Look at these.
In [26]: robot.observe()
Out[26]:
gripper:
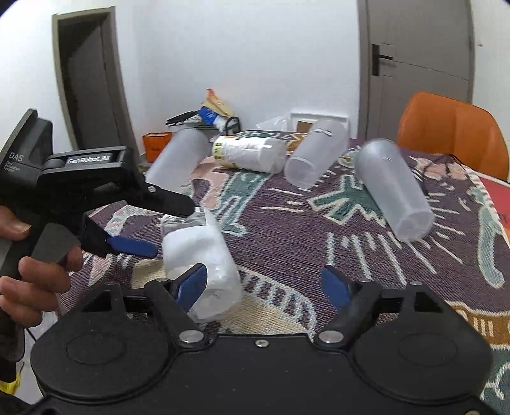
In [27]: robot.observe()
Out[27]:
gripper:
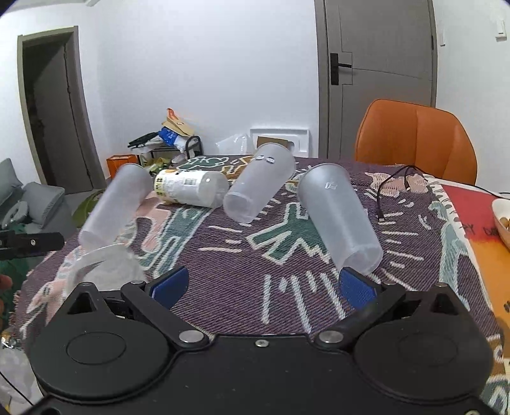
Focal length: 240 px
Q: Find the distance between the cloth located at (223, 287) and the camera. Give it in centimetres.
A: 25.7 centimeters
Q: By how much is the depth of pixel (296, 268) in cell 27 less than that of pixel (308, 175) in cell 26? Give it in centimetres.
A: 7.9 centimeters
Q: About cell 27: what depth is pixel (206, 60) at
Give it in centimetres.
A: 157.2 centimeters
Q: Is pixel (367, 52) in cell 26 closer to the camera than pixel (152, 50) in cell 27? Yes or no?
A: Yes
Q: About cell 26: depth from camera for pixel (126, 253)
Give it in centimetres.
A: 22.1 centimeters
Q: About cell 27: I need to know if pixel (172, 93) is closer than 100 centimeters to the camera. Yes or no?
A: No
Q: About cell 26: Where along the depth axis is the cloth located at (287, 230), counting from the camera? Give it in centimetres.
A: 29.4 centimeters
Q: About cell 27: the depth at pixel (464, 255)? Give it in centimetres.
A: 22.3 centimeters
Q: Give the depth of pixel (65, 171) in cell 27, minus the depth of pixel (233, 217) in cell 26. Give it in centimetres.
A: 197.8 centimeters
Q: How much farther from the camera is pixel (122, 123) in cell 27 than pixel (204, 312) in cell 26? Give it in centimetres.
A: 187.1 centimeters
